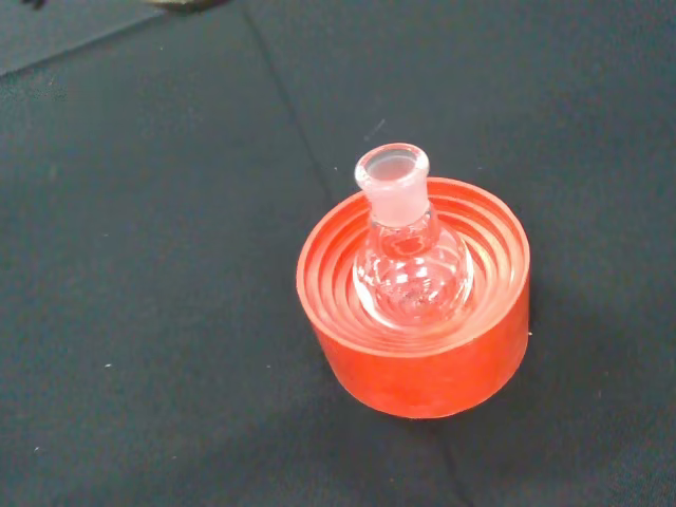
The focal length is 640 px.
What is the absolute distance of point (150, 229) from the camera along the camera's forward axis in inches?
14.61

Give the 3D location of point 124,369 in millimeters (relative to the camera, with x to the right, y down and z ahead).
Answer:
(-106, 56, 317)

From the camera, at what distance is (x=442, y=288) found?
254 mm

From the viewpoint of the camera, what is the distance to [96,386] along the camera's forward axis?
0.314 m

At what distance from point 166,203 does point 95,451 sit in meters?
0.149

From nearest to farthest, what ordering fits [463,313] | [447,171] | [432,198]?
[463,313]
[432,198]
[447,171]

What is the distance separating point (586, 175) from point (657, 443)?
142 millimetres

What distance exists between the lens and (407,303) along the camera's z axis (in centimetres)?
25.5

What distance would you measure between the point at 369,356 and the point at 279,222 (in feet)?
0.449

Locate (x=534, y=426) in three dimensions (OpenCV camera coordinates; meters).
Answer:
(0.078, 0.069, 0.261)

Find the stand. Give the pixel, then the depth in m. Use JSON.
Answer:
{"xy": [421, 355], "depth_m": 0.233}

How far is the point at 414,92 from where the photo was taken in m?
0.401

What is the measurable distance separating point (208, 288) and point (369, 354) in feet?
0.422

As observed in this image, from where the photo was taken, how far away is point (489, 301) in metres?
0.251

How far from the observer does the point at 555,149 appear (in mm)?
350

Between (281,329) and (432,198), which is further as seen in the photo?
(281,329)

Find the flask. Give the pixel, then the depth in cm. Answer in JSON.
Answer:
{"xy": [411, 264], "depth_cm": 25.2}

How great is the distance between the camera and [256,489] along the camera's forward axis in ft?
0.877

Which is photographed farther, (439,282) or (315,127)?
(315,127)
